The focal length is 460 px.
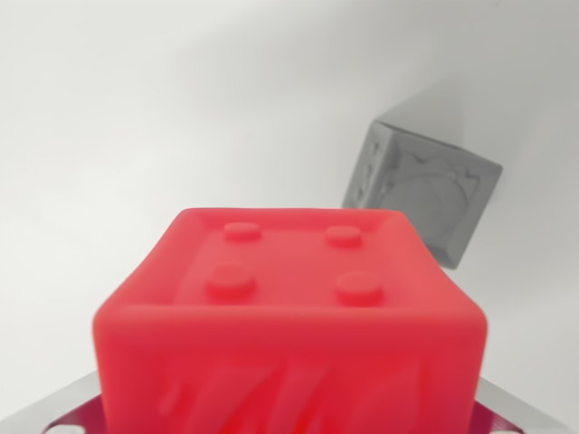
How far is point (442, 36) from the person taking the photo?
9.38 inches

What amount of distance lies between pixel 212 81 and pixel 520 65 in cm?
16.3

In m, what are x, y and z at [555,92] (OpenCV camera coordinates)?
(0.137, -0.067, 0.246)

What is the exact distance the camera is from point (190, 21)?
23.8 cm

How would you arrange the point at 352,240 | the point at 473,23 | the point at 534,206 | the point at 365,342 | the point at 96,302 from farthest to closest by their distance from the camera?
the point at 96,302, the point at 534,206, the point at 473,23, the point at 352,240, the point at 365,342

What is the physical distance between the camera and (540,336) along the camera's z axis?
0.289m

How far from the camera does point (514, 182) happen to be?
0.853 feet

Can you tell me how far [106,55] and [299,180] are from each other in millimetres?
122

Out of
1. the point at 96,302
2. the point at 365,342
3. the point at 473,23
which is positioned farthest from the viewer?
the point at 96,302

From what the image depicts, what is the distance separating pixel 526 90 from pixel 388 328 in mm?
225

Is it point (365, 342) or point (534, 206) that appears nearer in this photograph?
point (365, 342)

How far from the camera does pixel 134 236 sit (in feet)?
0.897

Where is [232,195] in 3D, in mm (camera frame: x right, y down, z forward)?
(-38, -13, 265)

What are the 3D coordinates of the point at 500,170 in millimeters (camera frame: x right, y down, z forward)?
(91, -22, 206)

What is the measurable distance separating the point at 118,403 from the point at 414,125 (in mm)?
219

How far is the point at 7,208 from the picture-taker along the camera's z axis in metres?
0.270

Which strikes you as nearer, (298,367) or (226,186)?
(298,367)

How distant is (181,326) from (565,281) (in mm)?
277

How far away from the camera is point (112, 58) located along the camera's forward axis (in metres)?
0.244

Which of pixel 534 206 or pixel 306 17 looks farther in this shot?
pixel 534 206

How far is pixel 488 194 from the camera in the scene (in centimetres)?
20.9

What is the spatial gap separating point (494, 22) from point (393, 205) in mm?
113

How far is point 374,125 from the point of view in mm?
245
